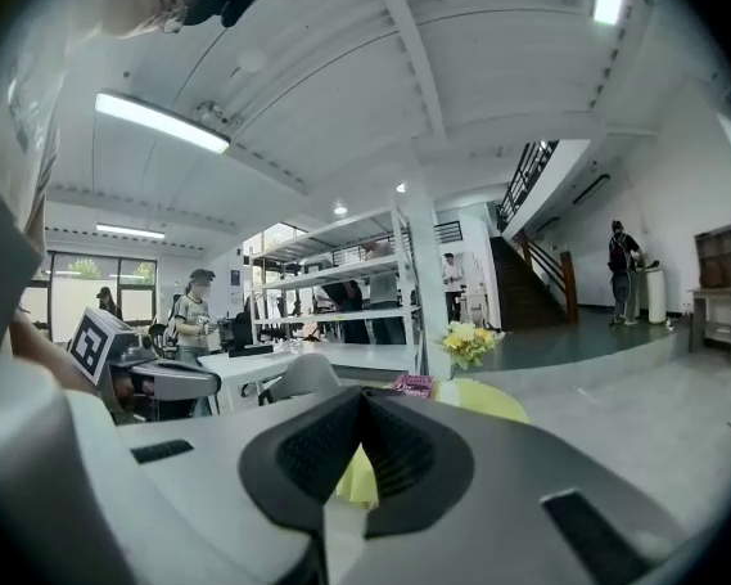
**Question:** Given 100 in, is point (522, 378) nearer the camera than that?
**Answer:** Yes.

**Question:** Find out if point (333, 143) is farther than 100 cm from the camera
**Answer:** Yes.

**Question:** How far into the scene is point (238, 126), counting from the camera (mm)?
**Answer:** Roughly 1317 mm.

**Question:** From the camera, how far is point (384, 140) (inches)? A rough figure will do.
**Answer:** Roughly 75 in.

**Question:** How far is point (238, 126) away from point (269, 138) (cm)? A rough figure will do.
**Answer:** Roughly 35 cm.

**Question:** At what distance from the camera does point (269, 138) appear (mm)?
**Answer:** Roughly 1589 mm.

